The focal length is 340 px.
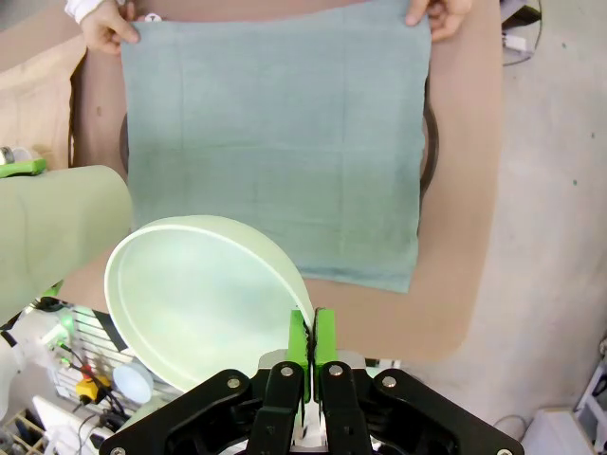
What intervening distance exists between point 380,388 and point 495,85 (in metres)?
0.42

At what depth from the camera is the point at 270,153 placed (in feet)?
1.42

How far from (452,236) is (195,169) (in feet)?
1.17

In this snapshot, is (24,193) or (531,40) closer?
(24,193)

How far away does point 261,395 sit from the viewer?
0.333 feet

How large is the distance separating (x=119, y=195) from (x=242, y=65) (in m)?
0.26

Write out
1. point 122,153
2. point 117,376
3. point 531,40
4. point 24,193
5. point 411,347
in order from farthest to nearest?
point 531,40 → point 117,376 → point 411,347 → point 122,153 → point 24,193

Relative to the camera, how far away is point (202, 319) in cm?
18.3

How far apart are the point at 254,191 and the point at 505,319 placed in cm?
139.4

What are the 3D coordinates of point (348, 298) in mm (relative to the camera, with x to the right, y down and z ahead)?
(60, 90, 471)

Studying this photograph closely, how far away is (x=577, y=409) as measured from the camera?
137.8 cm

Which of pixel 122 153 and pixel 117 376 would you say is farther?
pixel 117 376

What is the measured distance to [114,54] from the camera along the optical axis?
1.393 ft

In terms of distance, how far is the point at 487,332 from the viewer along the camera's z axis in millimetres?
1373

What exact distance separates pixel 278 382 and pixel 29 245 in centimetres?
14.4

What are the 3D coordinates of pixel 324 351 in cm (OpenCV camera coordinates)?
(0.7, 4.2, 11.8)

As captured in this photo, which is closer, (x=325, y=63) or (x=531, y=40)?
(x=325, y=63)

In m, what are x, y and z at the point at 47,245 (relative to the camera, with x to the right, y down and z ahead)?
(-0.143, 0.007, 0.155)

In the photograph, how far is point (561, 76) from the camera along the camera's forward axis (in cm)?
105.2

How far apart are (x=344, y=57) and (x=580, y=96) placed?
4.471 feet

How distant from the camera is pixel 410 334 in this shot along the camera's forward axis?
1.543ft

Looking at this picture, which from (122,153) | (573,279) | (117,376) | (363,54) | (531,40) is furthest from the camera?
(573,279)

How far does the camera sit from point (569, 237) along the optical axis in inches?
47.64
